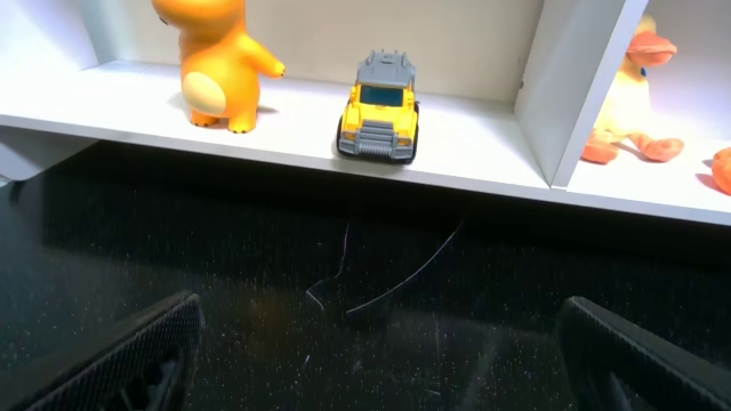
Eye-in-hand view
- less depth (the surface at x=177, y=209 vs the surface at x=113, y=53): the surface at x=177, y=209
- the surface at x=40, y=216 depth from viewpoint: 37 cm
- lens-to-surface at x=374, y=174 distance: 31 cm
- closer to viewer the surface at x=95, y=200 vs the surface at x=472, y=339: the surface at x=472, y=339
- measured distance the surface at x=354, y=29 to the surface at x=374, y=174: 21 cm
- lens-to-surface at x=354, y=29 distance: 42 cm
